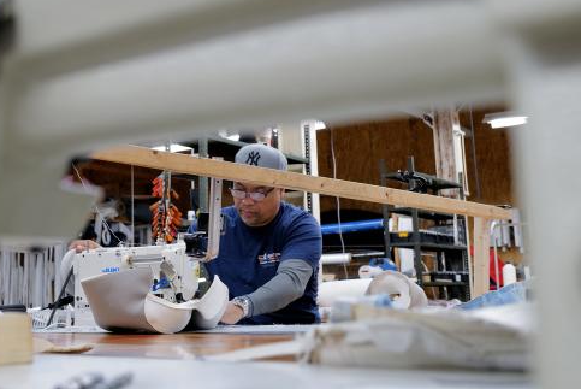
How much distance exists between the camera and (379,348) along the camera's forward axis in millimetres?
1043

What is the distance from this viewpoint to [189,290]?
8.67 feet

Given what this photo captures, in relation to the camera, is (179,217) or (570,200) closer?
(570,200)

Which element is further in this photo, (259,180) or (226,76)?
(259,180)

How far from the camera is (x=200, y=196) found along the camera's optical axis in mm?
3514

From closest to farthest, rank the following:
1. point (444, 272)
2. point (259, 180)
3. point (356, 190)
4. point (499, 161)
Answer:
point (259, 180) → point (356, 190) → point (444, 272) → point (499, 161)

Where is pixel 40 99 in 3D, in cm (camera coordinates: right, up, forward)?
(-22, 8, 68)

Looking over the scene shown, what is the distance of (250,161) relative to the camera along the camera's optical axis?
3.32 metres

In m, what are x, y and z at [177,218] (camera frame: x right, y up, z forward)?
(-0.49, -0.10, 3.50)

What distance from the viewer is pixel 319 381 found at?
3.10ft

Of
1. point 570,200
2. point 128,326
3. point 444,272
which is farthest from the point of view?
point 444,272

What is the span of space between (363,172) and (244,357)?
407 inches

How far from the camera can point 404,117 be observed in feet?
36.2

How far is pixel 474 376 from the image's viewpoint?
3.19 ft

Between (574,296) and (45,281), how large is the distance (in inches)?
166

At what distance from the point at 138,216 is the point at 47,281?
944mm

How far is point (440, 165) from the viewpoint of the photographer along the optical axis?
8775mm

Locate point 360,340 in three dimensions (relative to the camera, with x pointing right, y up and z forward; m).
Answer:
(0.09, -0.18, 1.07)

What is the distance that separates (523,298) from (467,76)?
50.3 inches

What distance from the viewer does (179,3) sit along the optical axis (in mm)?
575

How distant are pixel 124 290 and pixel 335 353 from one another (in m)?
0.95

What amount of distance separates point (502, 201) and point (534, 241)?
11.6 meters

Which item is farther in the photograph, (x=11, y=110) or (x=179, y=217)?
(x=179, y=217)
